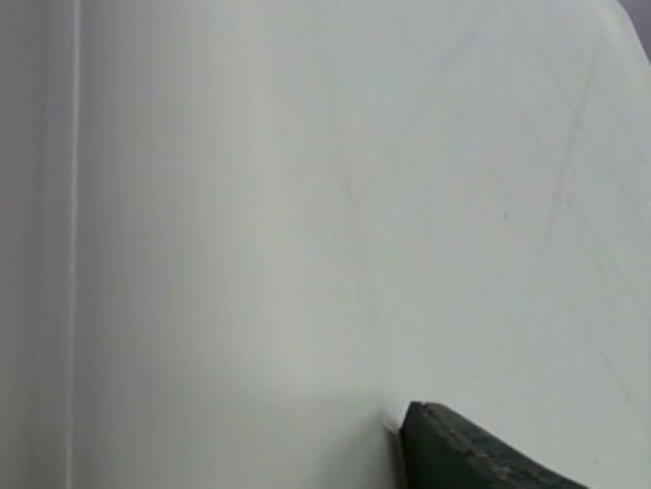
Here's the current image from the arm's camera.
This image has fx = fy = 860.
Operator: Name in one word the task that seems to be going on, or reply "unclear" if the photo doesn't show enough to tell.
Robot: Unclear
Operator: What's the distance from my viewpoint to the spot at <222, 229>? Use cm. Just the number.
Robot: 14.1
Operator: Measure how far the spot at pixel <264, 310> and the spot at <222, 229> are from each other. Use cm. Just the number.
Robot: 1.5
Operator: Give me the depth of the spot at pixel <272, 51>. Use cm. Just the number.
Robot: 17.5
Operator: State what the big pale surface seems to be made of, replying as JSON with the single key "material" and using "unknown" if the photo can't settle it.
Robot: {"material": "unknown"}
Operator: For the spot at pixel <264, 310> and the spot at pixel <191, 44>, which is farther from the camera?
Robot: spot at pixel <191, 44>
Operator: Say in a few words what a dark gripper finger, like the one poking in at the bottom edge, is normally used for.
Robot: grasping and holding objects
